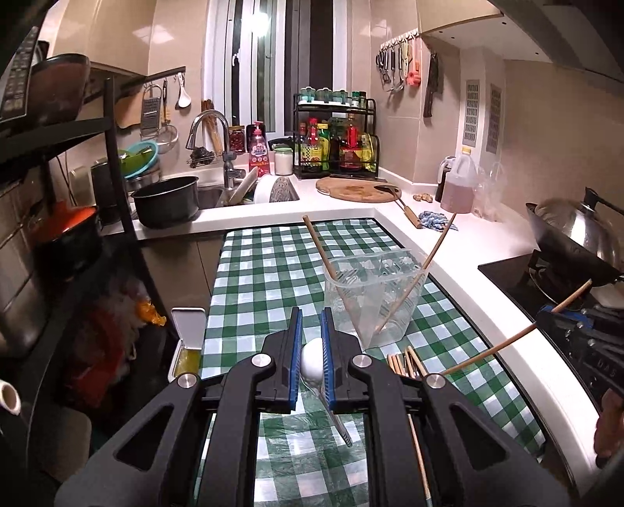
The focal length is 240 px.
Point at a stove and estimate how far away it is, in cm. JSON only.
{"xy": [509, 275], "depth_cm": 42.5}
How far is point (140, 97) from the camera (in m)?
0.798
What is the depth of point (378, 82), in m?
0.949
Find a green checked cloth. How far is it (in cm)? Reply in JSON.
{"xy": [265, 280], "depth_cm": 51.5}
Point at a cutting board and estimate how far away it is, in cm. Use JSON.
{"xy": [358, 188], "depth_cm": 90.1}
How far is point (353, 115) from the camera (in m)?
1.073
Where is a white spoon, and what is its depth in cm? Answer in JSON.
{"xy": [312, 360], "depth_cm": 10.7}
